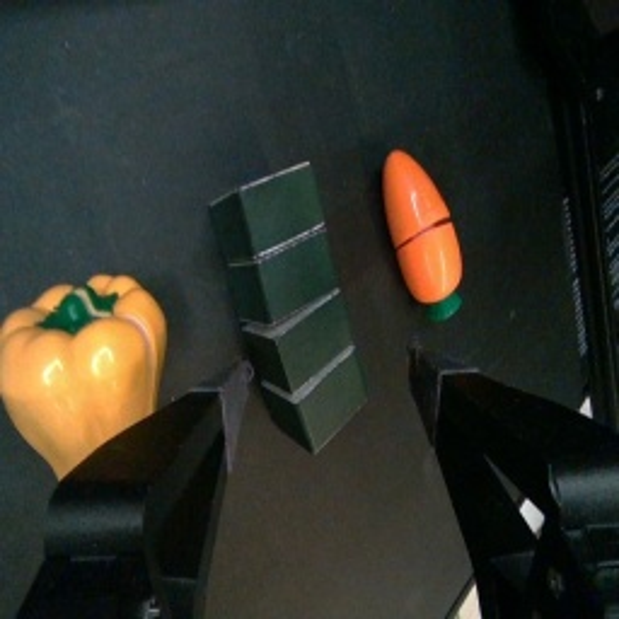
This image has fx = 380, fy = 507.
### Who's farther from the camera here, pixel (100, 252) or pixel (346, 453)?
pixel (346, 453)

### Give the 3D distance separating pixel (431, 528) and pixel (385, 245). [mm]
175

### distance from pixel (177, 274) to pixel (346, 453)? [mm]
139

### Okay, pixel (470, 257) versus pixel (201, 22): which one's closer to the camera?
pixel (201, 22)

